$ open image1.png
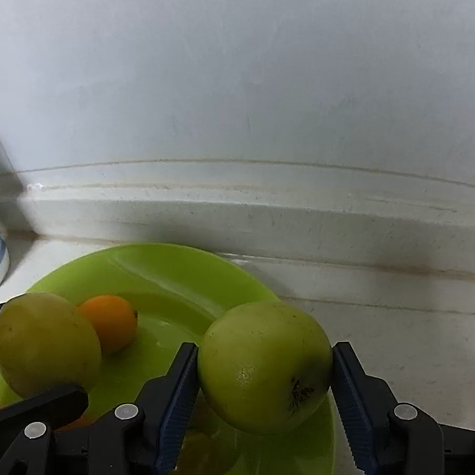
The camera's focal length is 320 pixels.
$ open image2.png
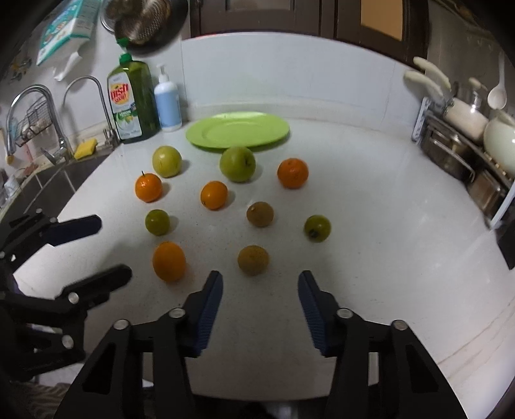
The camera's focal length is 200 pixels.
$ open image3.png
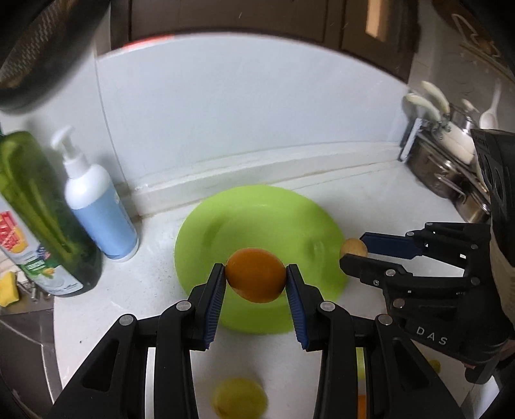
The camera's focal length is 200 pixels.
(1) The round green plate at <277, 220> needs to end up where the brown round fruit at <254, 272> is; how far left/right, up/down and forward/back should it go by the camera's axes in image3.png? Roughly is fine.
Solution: Left by 1 in, down by 1 in, back by 7 in
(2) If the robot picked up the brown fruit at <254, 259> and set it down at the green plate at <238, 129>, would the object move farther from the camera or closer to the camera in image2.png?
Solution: Farther
